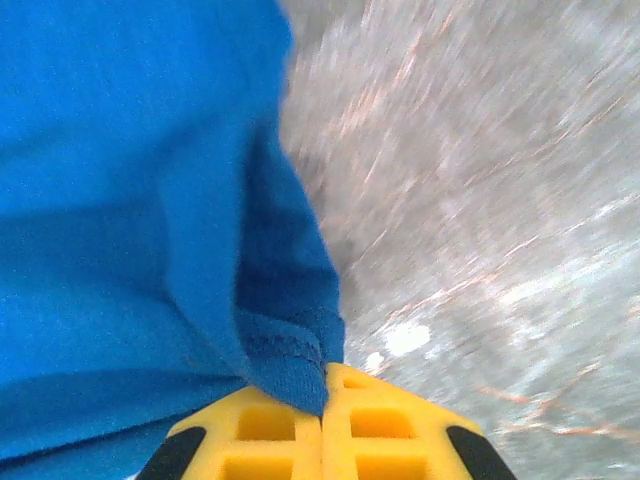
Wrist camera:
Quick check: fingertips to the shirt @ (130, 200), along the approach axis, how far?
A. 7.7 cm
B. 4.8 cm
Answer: B.
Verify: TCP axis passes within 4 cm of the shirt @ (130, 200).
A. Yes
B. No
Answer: B.
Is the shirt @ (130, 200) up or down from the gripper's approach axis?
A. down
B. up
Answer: B.
